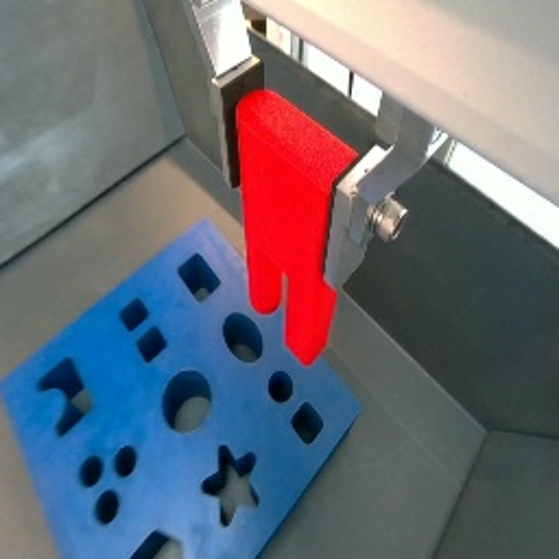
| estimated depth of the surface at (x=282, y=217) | 14 cm |
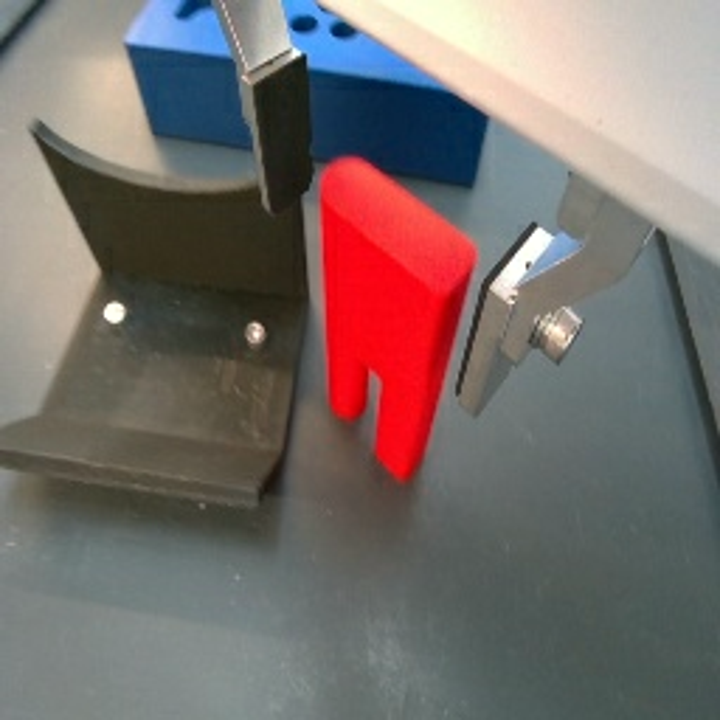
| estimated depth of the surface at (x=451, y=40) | 7 cm |
